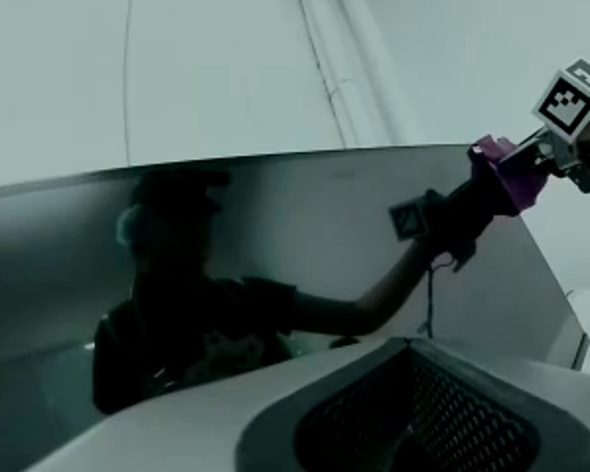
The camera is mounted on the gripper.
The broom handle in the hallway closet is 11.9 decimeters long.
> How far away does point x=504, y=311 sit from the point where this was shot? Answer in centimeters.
Approx. 26.7 cm
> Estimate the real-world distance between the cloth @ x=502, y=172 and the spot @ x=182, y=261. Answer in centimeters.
Approx. 40.5 cm
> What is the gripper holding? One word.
Cloth
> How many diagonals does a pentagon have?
Five diagonals
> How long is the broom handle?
The broom handle is 11.9 decimeters long.
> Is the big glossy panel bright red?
No, it's dark, nearly black
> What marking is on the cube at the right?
A black-and-white square marker
